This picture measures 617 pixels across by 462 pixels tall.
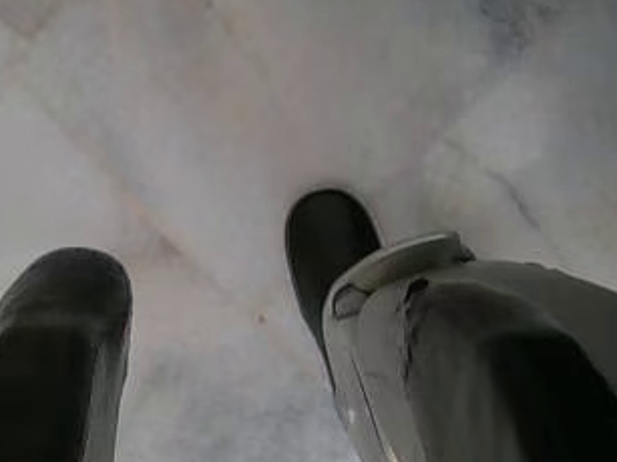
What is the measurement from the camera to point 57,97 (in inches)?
24.87

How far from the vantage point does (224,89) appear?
63.5cm

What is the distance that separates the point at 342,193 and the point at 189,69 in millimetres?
154

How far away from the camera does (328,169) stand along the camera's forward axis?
645 millimetres

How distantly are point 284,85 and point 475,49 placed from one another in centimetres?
14.7

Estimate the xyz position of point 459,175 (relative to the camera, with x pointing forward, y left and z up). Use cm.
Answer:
(65.0, -11.4, 4.3)

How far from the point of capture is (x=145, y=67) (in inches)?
24.85

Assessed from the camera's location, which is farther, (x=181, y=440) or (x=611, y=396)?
(x=181, y=440)

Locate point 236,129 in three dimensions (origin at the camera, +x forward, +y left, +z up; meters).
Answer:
(0.639, 0.058, 0.080)

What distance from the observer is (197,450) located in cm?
66.3

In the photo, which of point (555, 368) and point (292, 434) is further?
point (292, 434)

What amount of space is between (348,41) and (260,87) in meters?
0.076

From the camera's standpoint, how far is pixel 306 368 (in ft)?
2.159

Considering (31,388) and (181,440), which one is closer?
(31,388)

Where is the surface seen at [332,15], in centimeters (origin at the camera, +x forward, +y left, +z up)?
(63.2, -1.7, 16.6)

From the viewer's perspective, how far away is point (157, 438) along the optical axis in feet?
2.171

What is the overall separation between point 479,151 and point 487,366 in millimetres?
586

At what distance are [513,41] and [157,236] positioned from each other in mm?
311

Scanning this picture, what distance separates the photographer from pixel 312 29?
633 millimetres

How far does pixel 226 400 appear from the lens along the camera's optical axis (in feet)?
2.165

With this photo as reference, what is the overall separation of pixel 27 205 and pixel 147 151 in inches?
4.31
